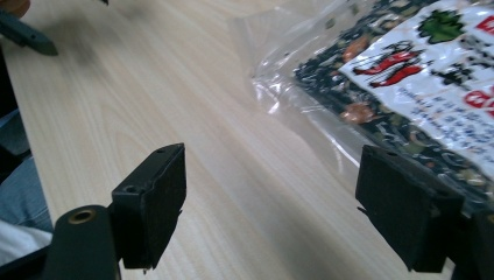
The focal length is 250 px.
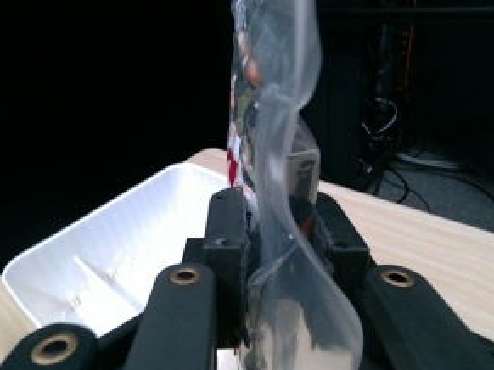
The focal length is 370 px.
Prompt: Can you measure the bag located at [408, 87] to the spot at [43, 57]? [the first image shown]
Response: About 36.9 cm.

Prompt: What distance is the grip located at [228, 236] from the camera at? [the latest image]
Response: About 8.0 cm.

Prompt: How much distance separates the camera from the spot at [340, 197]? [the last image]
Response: About 51.5 cm.

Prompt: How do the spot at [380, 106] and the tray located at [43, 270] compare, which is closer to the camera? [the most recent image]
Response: The tray located at [43, 270].

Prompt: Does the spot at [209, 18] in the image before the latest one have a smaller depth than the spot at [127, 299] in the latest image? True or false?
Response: True.

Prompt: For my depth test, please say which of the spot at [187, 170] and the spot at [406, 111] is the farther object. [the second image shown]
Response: The spot at [406, 111].

